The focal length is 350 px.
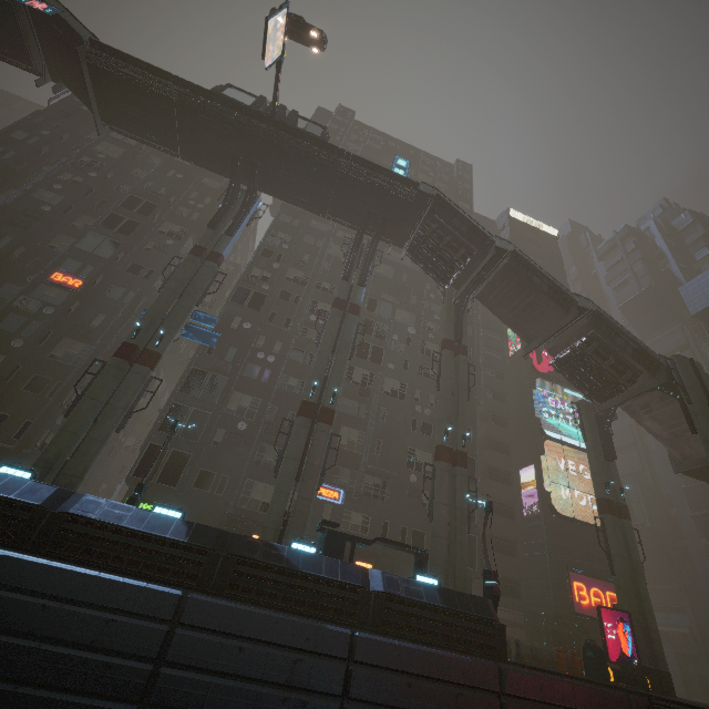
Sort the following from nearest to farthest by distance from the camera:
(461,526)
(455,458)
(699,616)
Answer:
(461,526) → (455,458) → (699,616)

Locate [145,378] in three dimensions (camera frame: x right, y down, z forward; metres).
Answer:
(-11.47, 1.31, 19.47)

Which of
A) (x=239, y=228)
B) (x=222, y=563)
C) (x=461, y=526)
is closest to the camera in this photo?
(x=222, y=563)

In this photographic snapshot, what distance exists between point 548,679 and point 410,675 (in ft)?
19.2

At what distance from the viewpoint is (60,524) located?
39.7 feet

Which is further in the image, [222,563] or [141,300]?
[141,300]

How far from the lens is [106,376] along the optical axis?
61.5 ft

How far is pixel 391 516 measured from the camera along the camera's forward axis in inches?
1039

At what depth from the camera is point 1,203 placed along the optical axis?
2770cm

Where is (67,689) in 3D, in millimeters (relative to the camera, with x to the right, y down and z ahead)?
(-8052, 9387, 9930)

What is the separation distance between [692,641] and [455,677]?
5084 cm

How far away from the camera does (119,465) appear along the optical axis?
40.9m

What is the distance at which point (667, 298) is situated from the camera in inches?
2327

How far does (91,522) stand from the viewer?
12492mm

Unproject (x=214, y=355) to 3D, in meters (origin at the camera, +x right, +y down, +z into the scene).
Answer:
(-10.72, 0.04, 27.12)

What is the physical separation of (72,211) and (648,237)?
295 feet

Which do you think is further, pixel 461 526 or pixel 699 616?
pixel 699 616

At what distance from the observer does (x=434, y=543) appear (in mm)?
19641

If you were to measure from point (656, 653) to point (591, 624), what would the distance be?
21.0ft

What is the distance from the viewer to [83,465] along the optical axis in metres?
16.4

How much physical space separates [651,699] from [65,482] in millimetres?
27015

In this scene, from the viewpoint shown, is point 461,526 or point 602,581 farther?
point 602,581

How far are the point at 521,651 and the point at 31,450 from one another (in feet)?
98.0
